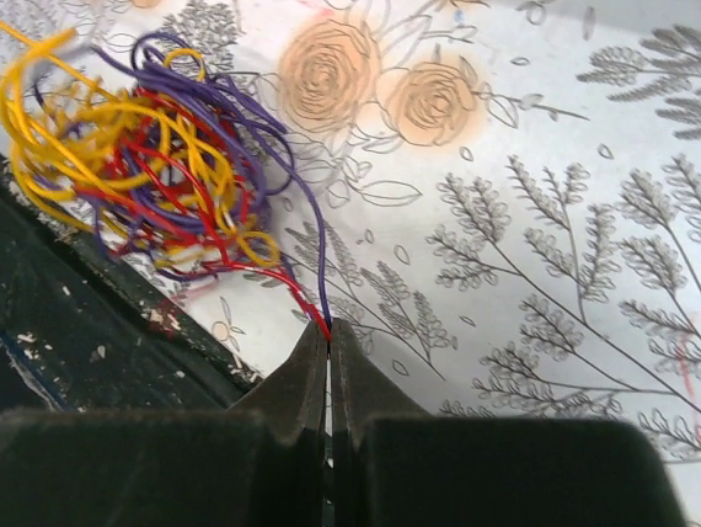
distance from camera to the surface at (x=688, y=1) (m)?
The camera is 0.125 m from the surface at (x=688, y=1).

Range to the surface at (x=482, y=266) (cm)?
14.7 cm, roughly.

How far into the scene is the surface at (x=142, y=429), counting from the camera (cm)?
Maybe 3.3 cm.

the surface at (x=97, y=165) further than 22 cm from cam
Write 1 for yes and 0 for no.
0

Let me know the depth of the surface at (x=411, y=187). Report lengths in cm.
Estimated at 15.7 cm.

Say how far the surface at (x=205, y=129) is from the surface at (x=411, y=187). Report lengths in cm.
Roughly 6.8 cm.

